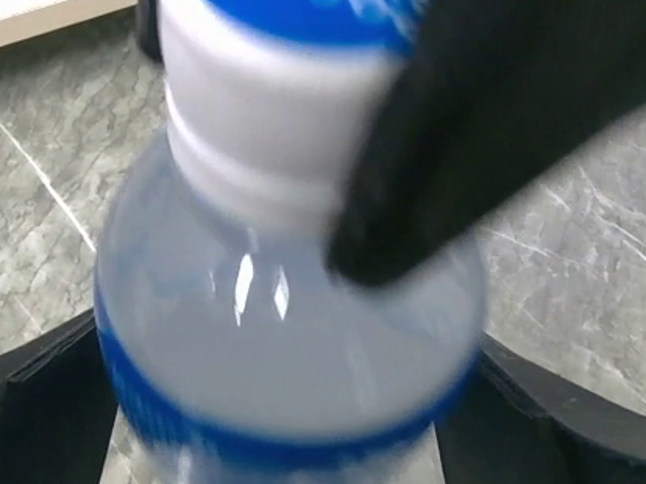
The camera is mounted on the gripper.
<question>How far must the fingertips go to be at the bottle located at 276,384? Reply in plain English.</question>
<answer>About 3.0 inches from the bottle located at 276,384.</answer>
